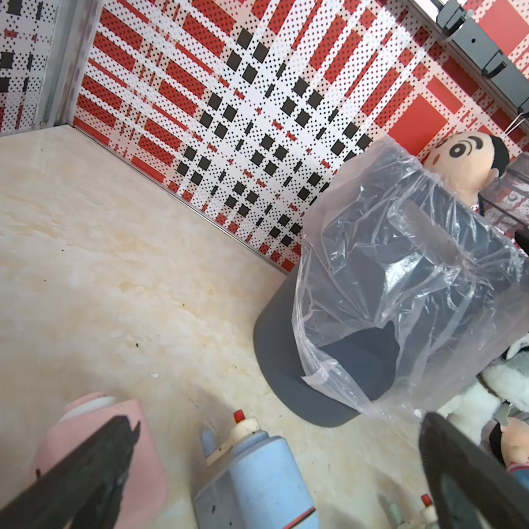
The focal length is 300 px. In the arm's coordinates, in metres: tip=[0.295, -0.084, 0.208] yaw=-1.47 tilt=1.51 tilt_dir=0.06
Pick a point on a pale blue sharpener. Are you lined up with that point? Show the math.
Pale blue sharpener: at (258, 476)
Going straight down, the gripper lands: below the image
Error right in the image: about 0.072 m
Error up in the image: about 0.051 m
Image right, in the arm's axes = (cos(yaw), sin(yaw)) = (cos(-1.47), sin(-1.47)) = (0.101, -0.995)
Image up, in the arm's axes = (-sin(yaw), cos(yaw)) = (0.995, 0.101)
Move = error right * image right + error up * image up = 0.072 * (0.101, -0.995) + 0.051 * (0.995, 0.101) = (0.058, -0.066) m
New position = tip + move = (0.295, -0.084) + (0.058, -0.066) = (0.353, -0.150) m
Length of the move = sqrt(0.058^2 + (-0.066)^2) = 0.088 m
Lined up (within 0.02 m)? 0.088 >= 0.02, so no
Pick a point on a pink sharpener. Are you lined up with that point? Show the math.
Pink sharpener: at (151, 467)
Going straight down, the gripper lands: below the image
Error right in the image: about -0.002 m
Error up in the image: about 0.036 m
Image right, in the arm's axes = (cos(yaw), sin(yaw)) = (cos(-1.47), sin(-1.47)) = (0.101, -0.995)
Image up, in the arm's axes = (-sin(yaw), cos(yaw)) = (0.995, 0.101)
Move = error right * image right + error up * image up = -0.002 * (0.101, -0.995) + 0.036 * (0.995, 0.101) = (0.036, 0.006) m
New position = tip + move = (0.295, -0.084) + (0.036, 0.006) = (0.331, -0.078) m
Length of the move = sqrt(0.036^2 + 0.006^2) = 0.036 m
Lined up (within 0.02 m)? 0.036 >= 0.02, so no
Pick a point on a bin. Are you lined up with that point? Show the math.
Bin: at (286, 352)
Going straight down, the gripper lands: below the image
Error right in the image: about 0.114 m
Error up in the image: about 0.194 m
Image right, in the arm's axes = (cos(yaw), sin(yaw)) = (cos(-1.47), sin(-1.47)) = (0.101, -0.995)
Image up, in the arm's axes = (-sin(yaw), cos(yaw)) = (0.995, 0.101)
Move = error right * image right + error up * image up = 0.114 * (0.101, -0.995) + 0.194 * (0.995, 0.101) = (0.205, -0.094) m
New position = tip + move = (0.295, -0.084) + (0.205, -0.094) = (0.500, -0.178) m
Length of the move = sqrt(0.205^2 + (-0.094)^2) = 0.226 m
Lined up (within 0.02 m)? 0.226 >= 0.02, so no
